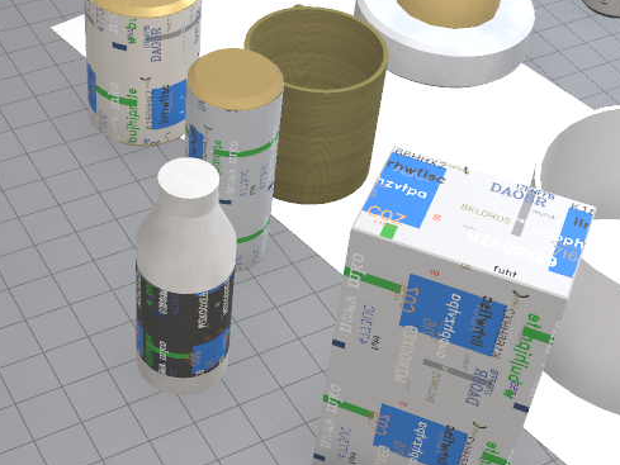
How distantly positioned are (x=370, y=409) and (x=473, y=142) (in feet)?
1.00

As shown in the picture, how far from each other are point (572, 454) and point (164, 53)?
0.34m

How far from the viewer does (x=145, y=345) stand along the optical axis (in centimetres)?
66.6

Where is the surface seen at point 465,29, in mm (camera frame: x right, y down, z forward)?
(112, -146, 895)

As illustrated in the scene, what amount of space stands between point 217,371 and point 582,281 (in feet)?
0.67

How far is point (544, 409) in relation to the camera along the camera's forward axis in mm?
697

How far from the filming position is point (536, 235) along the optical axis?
54.1 cm

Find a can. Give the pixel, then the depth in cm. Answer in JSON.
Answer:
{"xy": [237, 138], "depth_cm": 67.2}

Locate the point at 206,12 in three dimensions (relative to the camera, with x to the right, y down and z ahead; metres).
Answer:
(-0.079, -0.168, 0.942)

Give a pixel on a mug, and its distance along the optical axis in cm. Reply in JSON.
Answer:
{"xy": [322, 119], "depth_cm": 75.1}

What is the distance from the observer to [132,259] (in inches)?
29.60

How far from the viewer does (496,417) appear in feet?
1.90

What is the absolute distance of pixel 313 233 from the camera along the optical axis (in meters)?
0.78

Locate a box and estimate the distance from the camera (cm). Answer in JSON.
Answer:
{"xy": [444, 331], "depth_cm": 55.4}

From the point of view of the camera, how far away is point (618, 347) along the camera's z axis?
66.6 centimetres

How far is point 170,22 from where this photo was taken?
2.485 ft
